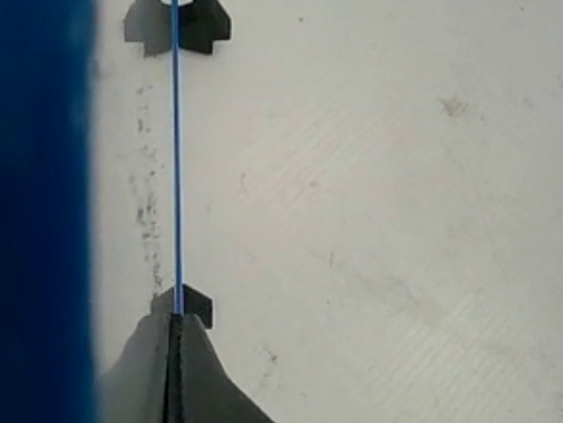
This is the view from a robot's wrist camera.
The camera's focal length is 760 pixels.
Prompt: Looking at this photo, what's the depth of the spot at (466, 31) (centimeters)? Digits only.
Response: 47.6

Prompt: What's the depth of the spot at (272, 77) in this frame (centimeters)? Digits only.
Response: 39.7

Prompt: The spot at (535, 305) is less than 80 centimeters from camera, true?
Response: Yes

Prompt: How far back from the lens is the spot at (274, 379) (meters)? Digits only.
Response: 0.333

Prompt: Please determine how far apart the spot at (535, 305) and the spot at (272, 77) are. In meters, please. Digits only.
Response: 0.185

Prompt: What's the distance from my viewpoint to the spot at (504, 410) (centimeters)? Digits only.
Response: 38.2

